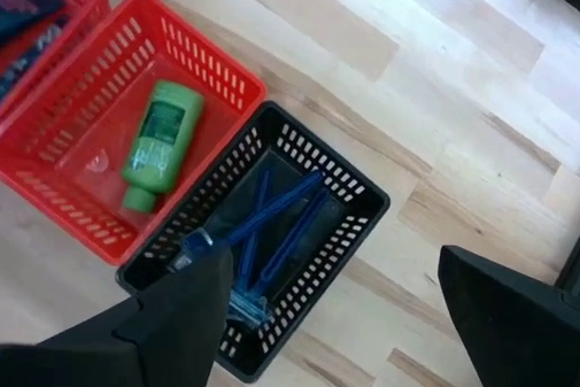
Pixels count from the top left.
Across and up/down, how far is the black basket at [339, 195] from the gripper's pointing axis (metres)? 0.013 metres right, 0.043 metres down.
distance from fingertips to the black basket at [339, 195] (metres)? 0.191 metres.
